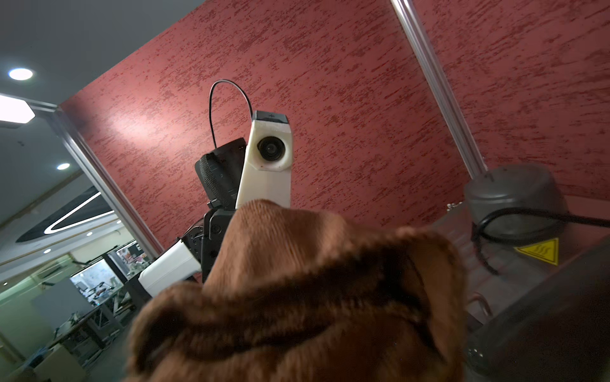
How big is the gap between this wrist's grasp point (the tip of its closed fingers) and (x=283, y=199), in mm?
94

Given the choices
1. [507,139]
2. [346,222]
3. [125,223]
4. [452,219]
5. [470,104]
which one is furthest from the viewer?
[125,223]

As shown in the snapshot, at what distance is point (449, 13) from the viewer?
21.45 inches

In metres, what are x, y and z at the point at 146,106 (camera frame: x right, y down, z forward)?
(-0.458, -0.223, 0.633)

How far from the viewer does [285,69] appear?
0.646 m

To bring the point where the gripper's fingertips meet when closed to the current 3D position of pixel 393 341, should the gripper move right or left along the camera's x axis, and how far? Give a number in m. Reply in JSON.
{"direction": "right", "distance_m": 0.025}

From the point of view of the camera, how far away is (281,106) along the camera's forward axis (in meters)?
0.658

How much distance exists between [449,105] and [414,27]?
0.246 m

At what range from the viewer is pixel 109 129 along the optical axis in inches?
25.05

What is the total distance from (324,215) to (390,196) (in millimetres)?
707

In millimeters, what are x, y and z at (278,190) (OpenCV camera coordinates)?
(-19, 2, 176)

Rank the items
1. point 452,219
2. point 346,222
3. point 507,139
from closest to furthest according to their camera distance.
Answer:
point 346,222
point 452,219
point 507,139

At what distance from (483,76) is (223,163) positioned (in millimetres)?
678

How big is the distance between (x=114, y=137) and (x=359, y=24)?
2.633 ft

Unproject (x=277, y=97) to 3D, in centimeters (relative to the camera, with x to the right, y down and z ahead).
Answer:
(-7.3, -25.6, 65.4)

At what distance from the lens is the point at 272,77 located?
64.6 cm

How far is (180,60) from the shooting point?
623 millimetres

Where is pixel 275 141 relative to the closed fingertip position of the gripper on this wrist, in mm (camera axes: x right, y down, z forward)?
(-20, -83, 70)

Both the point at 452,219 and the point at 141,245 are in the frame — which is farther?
the point at 141,245

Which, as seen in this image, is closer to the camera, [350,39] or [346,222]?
[346,222]

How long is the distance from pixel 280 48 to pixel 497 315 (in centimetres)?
70.3

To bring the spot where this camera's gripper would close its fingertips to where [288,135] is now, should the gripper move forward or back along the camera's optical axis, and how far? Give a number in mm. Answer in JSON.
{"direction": "forward", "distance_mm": 66}

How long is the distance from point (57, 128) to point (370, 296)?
0.950 metres

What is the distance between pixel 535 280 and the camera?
0.585 ft

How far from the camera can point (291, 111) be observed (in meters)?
0.662

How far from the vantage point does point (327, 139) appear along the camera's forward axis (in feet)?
2.236

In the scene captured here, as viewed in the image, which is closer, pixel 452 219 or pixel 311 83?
pixel 452 219
